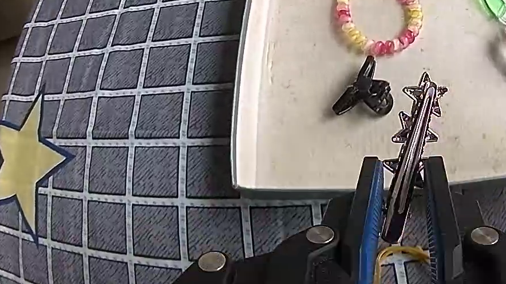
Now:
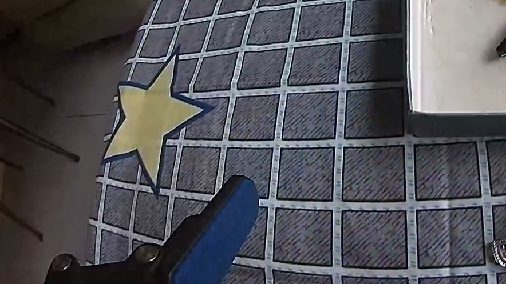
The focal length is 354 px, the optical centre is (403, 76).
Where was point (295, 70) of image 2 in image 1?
[141, 120]
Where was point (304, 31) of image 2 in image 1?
[151, 77]
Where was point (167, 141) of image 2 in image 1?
[39, 189]
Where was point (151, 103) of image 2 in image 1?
[24, 146]
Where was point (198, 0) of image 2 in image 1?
[63, 31]
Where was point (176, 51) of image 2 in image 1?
[42, 90]
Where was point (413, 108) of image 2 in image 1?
[234, 179]
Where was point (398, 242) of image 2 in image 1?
out of view
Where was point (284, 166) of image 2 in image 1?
[136, 223]
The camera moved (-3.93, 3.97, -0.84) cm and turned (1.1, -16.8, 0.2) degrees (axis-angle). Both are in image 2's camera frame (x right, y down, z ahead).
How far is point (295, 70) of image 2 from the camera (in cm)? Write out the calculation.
In image 1: (141, 120)
Lens distortion: too large to triangulate
Estimated depth: about 24.4 cm
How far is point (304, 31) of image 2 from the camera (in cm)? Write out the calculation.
In image 1: (151, 77)
Lens distortion: too large to triangulate
Estimated depth: about 26.3 cm
